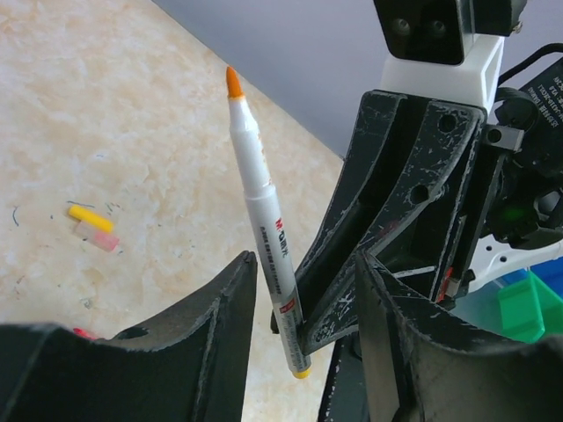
Query: Which vertical line of a 3x3 composition grid lies closer to the pink pen cap at <92, 235>: left or right?
Result: left
Query: Starting at the middle of the photo, does the path to the pink pen cap at <92, 235> head towards or away from the left border?
Result: towards
